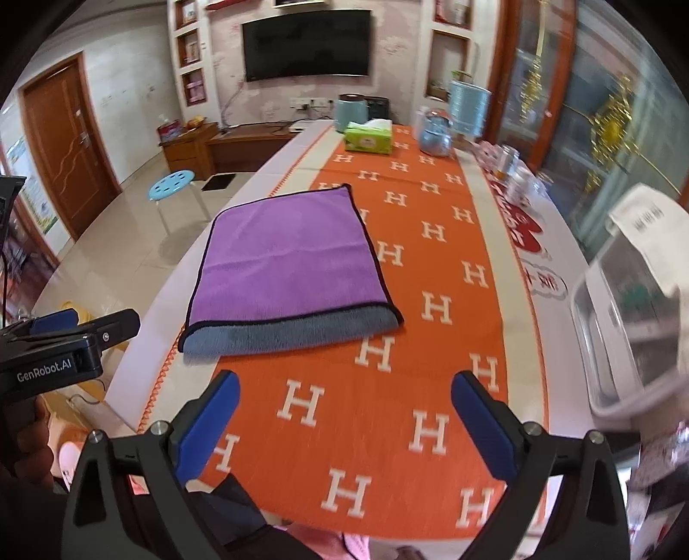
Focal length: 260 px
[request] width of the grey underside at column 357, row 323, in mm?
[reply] roughly 38 mm
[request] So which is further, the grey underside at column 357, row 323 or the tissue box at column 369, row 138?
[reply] the tissue box
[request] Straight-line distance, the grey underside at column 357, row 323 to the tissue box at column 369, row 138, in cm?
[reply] roughly 57.3 cm
